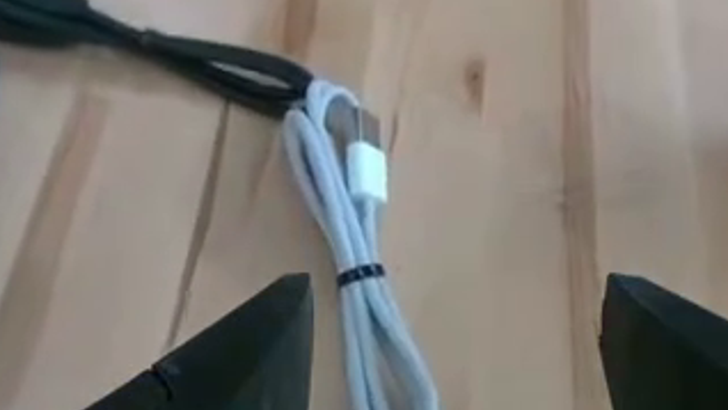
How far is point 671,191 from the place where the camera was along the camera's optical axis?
0.899 feet

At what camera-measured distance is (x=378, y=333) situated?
21.2cm

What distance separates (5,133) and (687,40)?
0.264 meters

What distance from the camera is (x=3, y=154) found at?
8.48 inches

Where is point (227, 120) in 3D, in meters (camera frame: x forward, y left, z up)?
(0.239, 0.043, 0.027)

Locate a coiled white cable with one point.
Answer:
[372, 340]

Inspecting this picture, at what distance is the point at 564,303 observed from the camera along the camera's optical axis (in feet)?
0.788

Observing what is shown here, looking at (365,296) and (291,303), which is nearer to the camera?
(291,303)

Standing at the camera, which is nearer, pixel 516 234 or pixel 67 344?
pixel 67 344

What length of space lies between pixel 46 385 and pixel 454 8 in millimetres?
190

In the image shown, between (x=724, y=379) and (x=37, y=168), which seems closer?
(x=724, y=379)

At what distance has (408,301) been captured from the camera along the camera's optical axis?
8.91 inches

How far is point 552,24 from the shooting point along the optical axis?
295 millimetres

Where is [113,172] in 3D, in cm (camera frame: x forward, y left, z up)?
(22.2, 7.3, 0.9)

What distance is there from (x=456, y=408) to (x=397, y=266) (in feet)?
0.149

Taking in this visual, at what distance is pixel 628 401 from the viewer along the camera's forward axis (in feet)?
0.318

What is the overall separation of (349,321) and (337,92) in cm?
7.1

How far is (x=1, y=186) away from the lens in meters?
0.211
